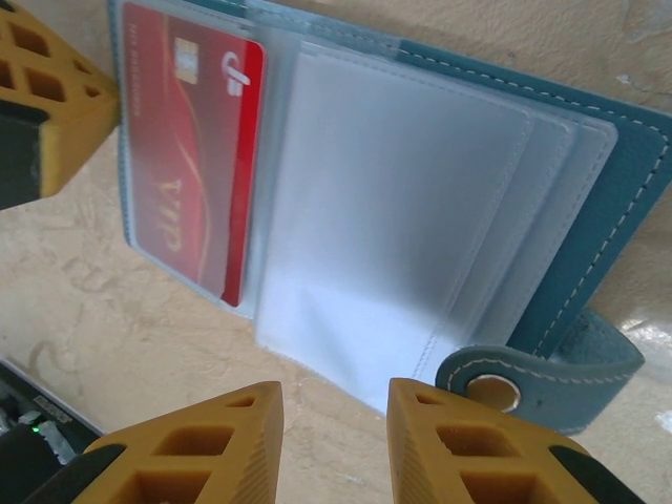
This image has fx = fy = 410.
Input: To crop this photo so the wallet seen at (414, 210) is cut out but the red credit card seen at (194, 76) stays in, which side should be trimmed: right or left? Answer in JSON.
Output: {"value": "right"}
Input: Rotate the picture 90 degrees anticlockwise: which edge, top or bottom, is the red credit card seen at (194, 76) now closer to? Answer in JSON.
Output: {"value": "bottom"}
